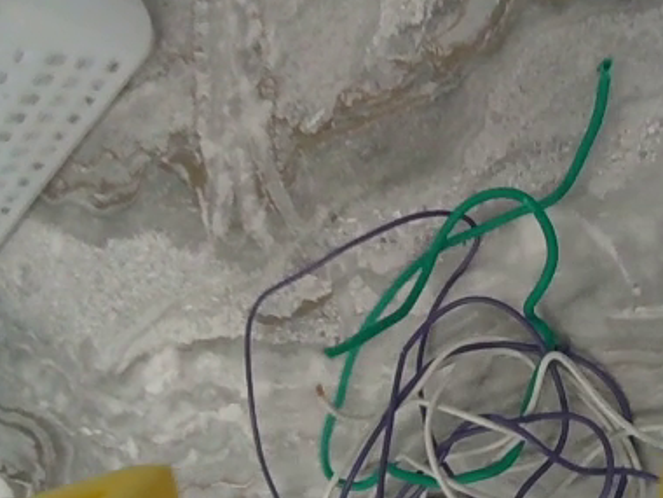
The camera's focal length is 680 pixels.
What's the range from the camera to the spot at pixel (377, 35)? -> approx. 24cm
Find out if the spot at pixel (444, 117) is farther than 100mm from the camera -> yes
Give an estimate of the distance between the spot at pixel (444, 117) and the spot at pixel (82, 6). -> approx. 14cm
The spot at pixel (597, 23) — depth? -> approx. 19cm
